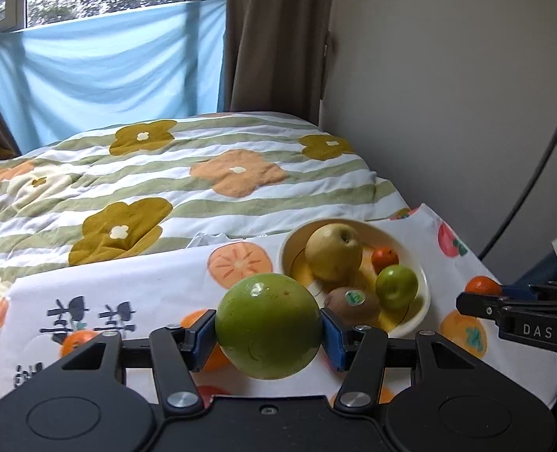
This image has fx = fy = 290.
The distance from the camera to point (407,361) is 3.5 inches.
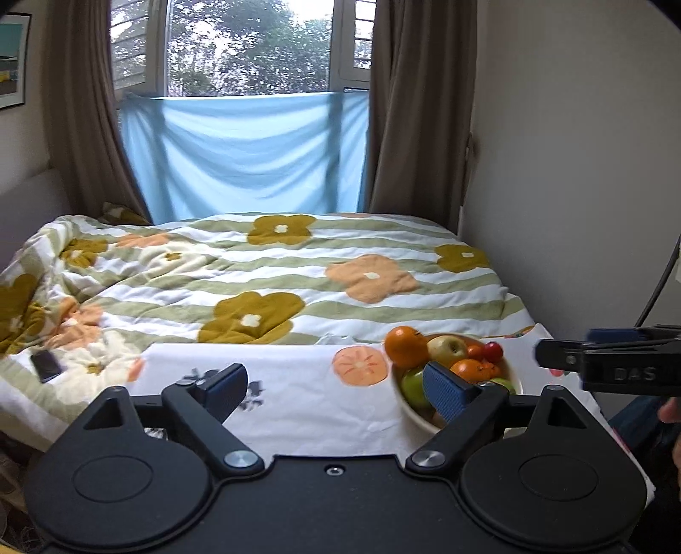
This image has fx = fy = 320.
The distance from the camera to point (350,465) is 2.4 inches.
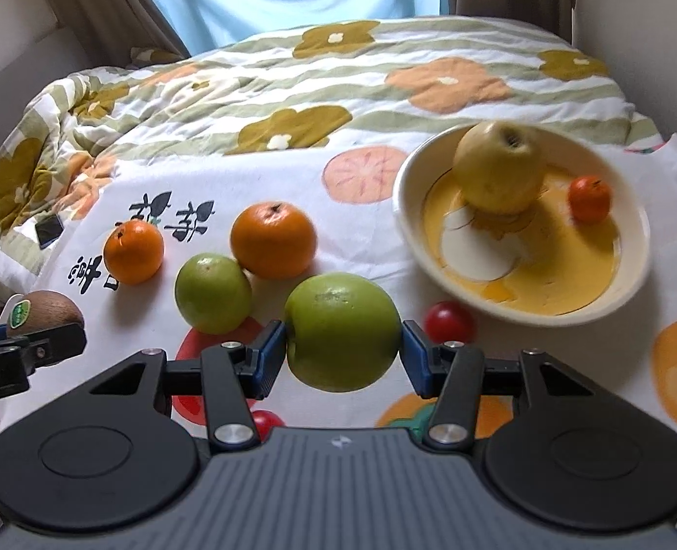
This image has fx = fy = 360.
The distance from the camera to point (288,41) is 40.5 inches.
